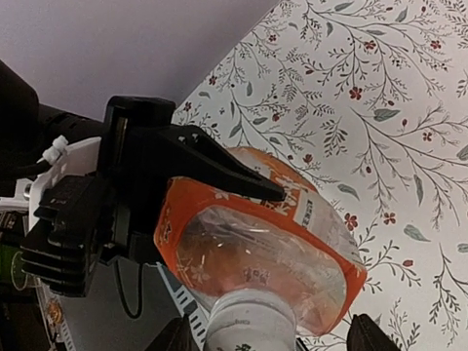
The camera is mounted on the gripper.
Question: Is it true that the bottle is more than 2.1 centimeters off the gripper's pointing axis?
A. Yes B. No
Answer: B. No

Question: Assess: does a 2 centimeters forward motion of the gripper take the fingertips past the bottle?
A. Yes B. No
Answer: B. No

